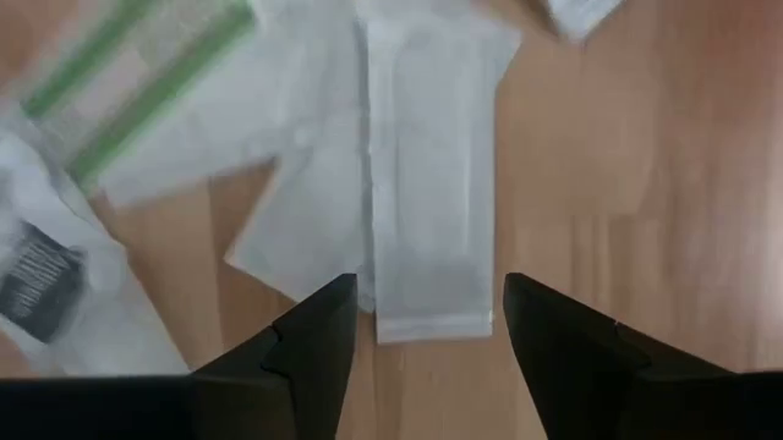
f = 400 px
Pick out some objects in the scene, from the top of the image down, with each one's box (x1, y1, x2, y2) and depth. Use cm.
white paper packet: [99, 0, 360, 207], 11.0 cm
white packet with green stripes: [12, 0, 256, 187], 10.8 cm
white paper packet: [361, 1, 521, 343], 11.2 cm
white paper packet: [226, 114, 368, 302], 11.5 cm
white paper packet: [0, 128, 187, 375], 11.4 cm

